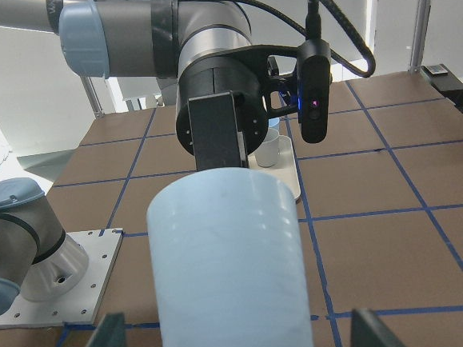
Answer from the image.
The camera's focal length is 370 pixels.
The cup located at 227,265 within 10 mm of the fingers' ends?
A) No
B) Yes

A

